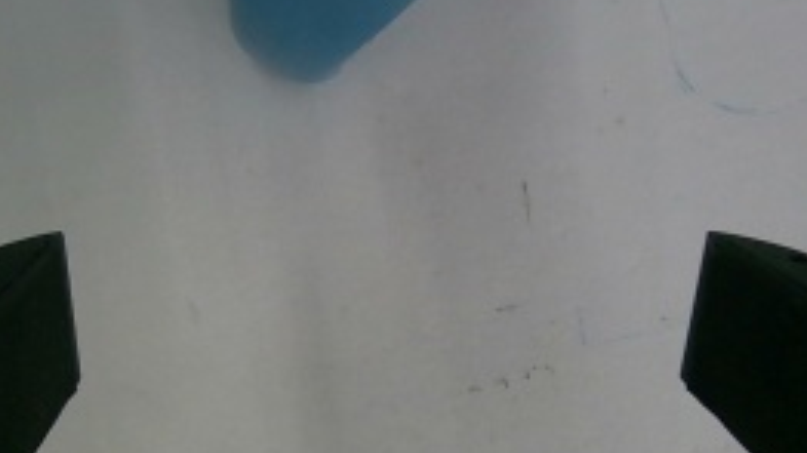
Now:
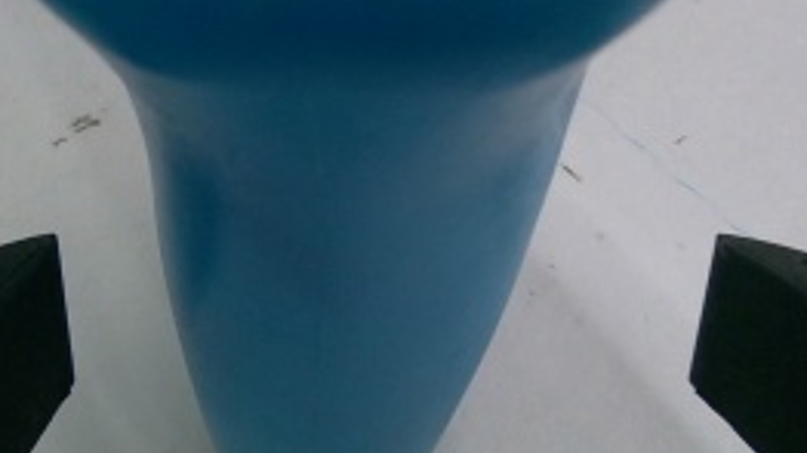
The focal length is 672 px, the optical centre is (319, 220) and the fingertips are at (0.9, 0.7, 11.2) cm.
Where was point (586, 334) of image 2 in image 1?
[506, 30]
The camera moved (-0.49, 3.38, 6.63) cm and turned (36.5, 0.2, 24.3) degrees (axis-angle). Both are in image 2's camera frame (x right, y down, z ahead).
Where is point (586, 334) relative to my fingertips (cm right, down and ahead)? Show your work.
Match in image 1: (506, 30)
Lens distortion: small
With the camera's turn undone = (506, 30) rotated by (-36.5, -0.2, -24.3) degrees = (500, 398)
Shift in x = 500 - 586 = -86 px
Pixels from centre = 500 - 319 = 181 px
Depth = (focal length · move right - pixels from centre · move ahead) / shift = (672 · (-0.49) - 181 · 6.63) / (-86) = (-329.28 - 1200.03) / (-86) = -1529.31 / (-86) = 17.8 cm
Right of the camera = (x - centre x) · depth / focal length = (586 - 319) · 17.8 / 672 = 7.1 cm
Down from the camera = (y - centre y) · depth / focal length = (334 - 220) · 17.8 / 672 = 3.0 cm
Offset = (right, down, depth) - fingertips = (7.1, 3.0, 17.8) - (0.9, 0.7, 11.2) = (6.2, 2.3, 6.6) cm
If I closed now, would that point be between the fingertips? no
